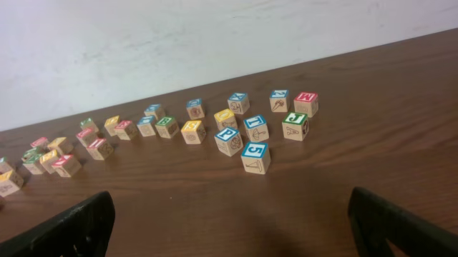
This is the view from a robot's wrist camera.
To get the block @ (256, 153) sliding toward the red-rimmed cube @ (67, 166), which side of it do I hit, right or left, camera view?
right

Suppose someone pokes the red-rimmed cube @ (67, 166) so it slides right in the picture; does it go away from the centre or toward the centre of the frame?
toward the centre

